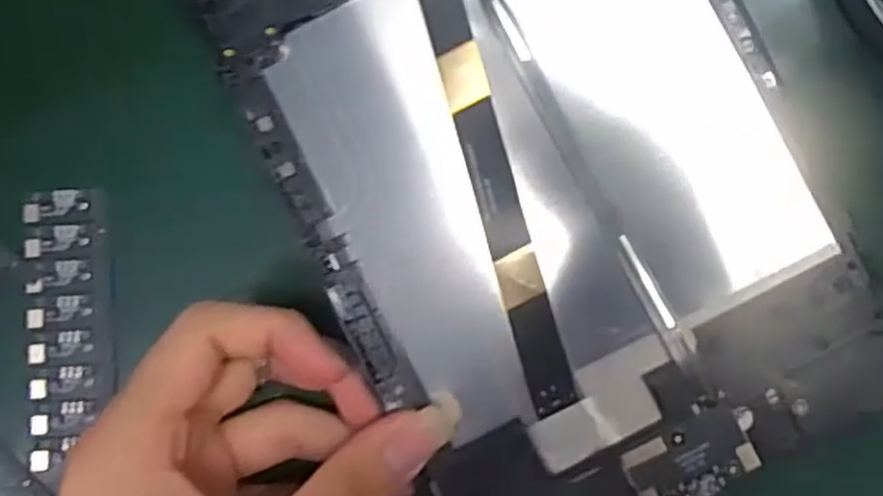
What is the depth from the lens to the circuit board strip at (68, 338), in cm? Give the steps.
Edges: (44, 191), (53, 488)
True size across the view: about 10.5 cm
Size in pixels = sqrt((53 - 44)^2 + (488 - 191)^2) = 297 px
Focal length: about 750 px
Distance from the camera = focal length * true size / size in pixels = 750 * 10.5 / 297 = 26.5 cm
